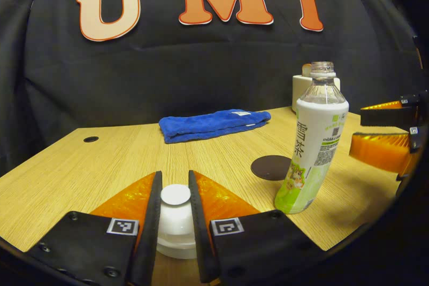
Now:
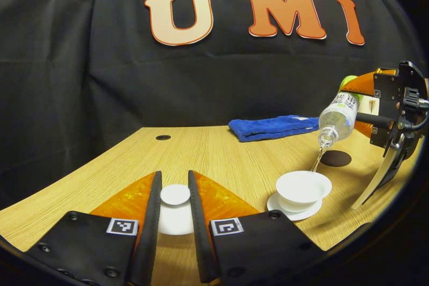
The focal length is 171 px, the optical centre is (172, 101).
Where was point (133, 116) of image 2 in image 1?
[69, 117]
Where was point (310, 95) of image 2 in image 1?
[256, 86]
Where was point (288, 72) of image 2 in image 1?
[226, 63]
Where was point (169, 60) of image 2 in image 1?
[97, 57]
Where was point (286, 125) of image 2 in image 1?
[222, 123]
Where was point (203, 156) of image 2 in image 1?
[119, 160]
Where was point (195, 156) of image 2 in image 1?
[111, 160]
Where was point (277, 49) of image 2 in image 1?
[213, 37]
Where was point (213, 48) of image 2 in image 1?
[140, 41]
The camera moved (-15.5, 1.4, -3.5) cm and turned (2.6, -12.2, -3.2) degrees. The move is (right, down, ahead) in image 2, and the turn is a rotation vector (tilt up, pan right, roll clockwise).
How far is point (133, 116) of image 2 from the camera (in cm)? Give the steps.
Same point in image 1: (69, 117)
Lens distortion: too large to triangulate
Depth ≈ 85.8 cm
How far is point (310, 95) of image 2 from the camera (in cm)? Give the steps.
Same point in image 1: (256, 86)
Lens distortion: too large to triangulate
Depth ≈ 58.8 cm
